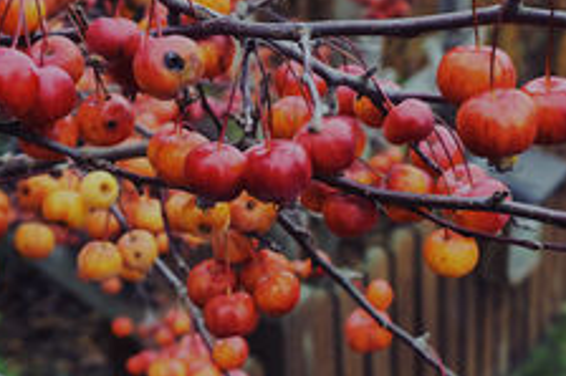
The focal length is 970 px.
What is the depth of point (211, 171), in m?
0.335
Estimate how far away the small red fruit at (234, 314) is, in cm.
41.6
